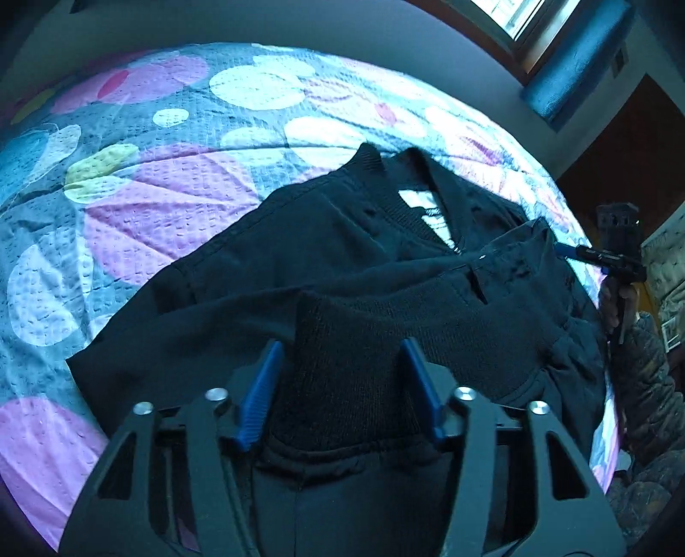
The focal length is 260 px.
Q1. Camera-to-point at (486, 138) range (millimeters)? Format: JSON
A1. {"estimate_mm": 439}

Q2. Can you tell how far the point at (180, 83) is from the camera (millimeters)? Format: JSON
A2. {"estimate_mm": 193}

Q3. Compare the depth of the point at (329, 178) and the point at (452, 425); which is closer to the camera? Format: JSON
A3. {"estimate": "point at (452, 425)"}

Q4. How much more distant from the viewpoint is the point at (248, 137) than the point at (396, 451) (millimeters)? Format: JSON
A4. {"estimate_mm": 83}

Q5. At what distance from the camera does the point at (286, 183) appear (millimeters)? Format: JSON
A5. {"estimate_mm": 189}

